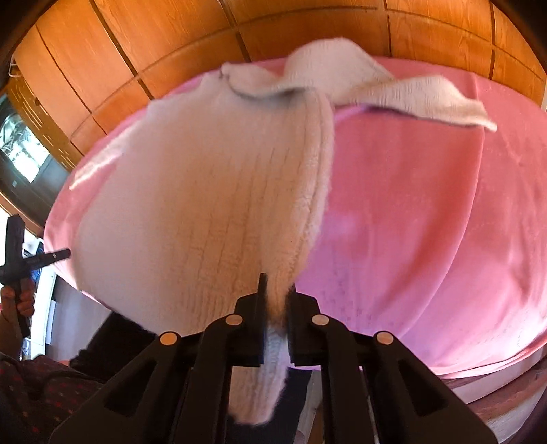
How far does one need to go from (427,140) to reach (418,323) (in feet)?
0.610

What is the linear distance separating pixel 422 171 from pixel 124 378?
0.779ft

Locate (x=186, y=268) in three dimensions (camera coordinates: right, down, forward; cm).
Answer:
(-7.1, 3.4, 15.9)

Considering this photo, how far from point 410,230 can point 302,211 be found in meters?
0.090

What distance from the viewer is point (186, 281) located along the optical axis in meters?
0.155

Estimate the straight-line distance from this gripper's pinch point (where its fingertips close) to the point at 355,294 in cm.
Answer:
5.6

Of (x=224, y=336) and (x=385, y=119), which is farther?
(x=385, y=119)

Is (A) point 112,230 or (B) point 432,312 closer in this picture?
(B) point 432,312

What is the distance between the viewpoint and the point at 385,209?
14.6 cm

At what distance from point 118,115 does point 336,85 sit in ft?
2.695

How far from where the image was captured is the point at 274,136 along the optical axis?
189 millimetres

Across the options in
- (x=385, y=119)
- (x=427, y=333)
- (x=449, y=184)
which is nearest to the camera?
(x=427, y=333)

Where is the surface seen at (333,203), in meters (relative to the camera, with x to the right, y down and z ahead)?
(0.048, -0.019, 0.162)

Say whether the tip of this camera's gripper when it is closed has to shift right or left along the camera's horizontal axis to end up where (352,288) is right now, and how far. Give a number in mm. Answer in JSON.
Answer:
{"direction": "right", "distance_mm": 53}

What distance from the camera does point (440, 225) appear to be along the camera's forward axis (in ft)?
0.420

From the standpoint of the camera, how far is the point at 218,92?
267 millimetres

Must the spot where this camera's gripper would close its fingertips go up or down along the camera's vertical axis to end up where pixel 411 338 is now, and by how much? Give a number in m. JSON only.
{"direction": "down", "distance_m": 0.035}

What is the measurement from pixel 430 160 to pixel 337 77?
0.503 ft

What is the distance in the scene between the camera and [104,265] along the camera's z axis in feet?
0.594

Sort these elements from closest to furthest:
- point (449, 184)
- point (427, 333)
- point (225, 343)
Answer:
point (225, 343) → point (427, 333) → point (449, 184)

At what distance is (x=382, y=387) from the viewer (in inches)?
1.75

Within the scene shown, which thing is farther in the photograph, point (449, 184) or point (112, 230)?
point (112, 230)

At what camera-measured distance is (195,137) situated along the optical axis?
228 mm

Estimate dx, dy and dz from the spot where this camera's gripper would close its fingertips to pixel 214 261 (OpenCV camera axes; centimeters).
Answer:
(-4.5, -1.1, 2.3)

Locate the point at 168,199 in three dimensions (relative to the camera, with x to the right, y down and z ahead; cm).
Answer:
(-10.9, -2.9, 19.7)

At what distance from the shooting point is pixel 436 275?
0.369 ft

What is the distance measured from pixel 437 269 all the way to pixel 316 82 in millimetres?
234
